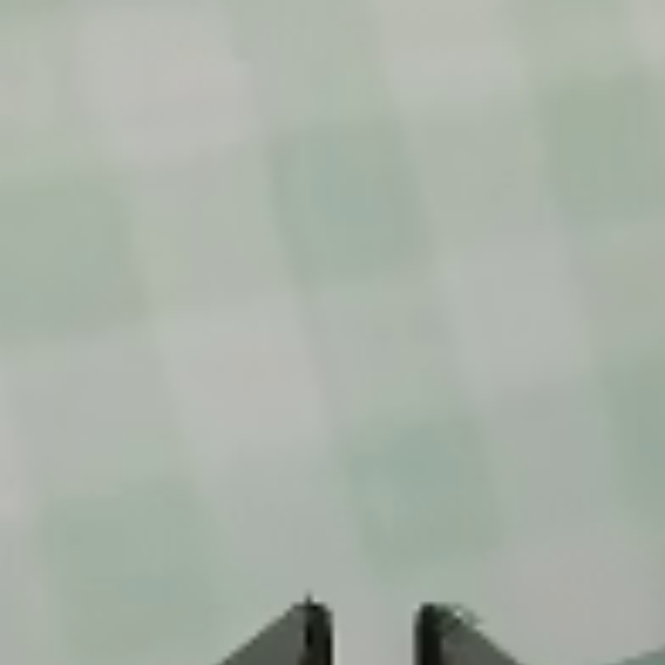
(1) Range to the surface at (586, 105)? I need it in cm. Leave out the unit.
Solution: 45.2
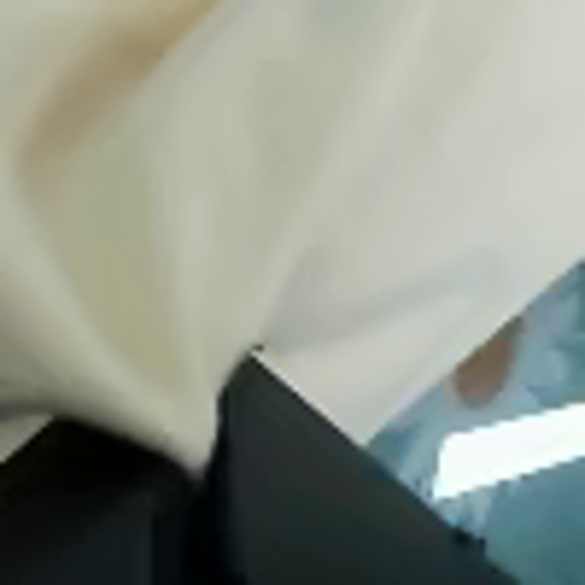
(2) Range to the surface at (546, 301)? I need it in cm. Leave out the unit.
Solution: 46.8
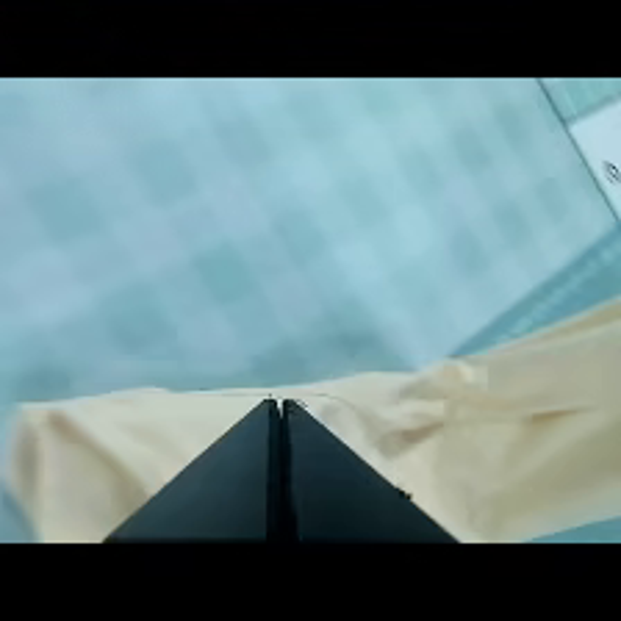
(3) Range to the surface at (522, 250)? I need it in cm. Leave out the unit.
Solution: 63.7
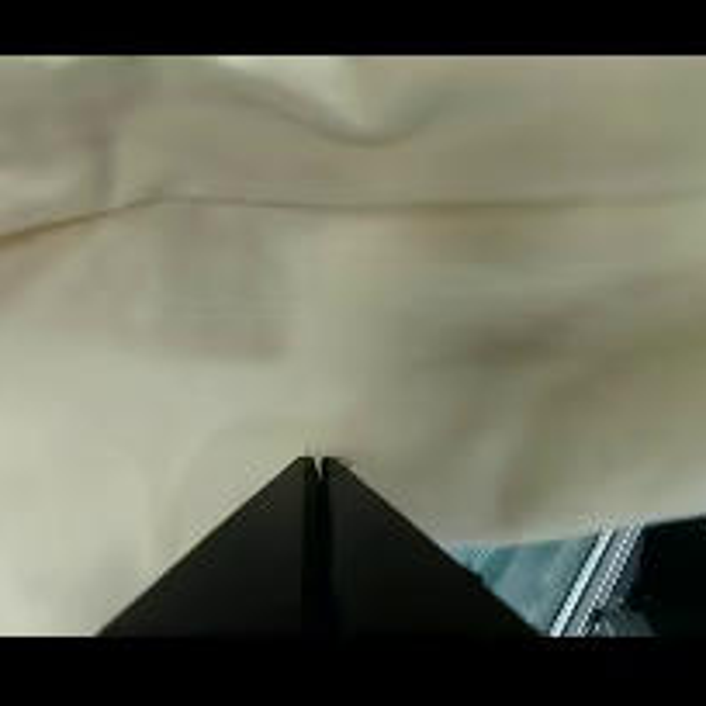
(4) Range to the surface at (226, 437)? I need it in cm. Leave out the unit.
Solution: 26.8
